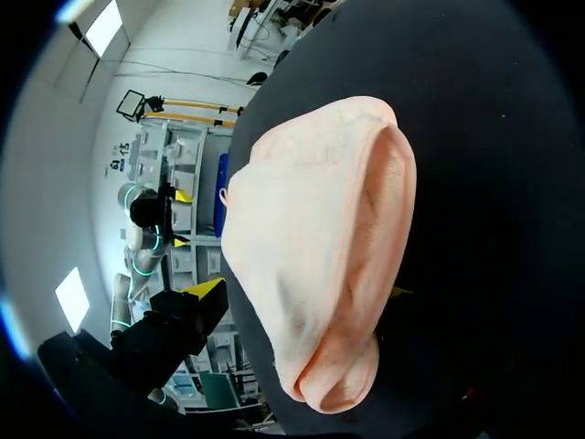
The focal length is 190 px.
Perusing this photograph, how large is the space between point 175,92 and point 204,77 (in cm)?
36.7

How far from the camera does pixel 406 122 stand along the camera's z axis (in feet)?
0.276

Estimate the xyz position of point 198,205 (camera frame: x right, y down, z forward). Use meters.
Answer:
(-1.021, -0.133, 1.816)

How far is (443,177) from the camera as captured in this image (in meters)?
0.068

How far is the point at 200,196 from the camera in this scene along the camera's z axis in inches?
71.18

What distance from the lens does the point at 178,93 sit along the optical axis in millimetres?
1498

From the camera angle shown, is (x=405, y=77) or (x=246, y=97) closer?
(x=405, y=77)

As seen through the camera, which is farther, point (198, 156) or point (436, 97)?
point (198, 156)

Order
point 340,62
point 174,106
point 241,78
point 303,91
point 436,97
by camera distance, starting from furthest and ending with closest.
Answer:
point 241,78 → point 174,106 → point 303,91 → point 340,62 → point 436,97

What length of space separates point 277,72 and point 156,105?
198.0 centimetres

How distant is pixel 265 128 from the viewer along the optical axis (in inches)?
11.93

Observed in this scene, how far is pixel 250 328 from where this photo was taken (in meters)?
0.378

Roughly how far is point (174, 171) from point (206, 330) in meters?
2.042

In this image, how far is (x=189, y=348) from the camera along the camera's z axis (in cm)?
5.8

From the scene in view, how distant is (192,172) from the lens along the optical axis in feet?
5.646

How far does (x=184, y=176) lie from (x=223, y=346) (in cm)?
195.0

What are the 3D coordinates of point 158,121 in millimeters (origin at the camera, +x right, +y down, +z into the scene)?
(-1460, -1021, 1446)

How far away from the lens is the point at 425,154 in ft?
0.250

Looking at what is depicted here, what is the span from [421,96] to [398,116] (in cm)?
2.0

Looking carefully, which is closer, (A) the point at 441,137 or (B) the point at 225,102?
(A) the point at 441,137

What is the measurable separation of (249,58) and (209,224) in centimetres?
203.6

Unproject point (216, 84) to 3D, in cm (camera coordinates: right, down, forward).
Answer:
(-91.3, -150.5, 164.8)

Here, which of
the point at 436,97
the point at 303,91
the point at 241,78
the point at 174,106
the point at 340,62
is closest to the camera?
the point at 436,97
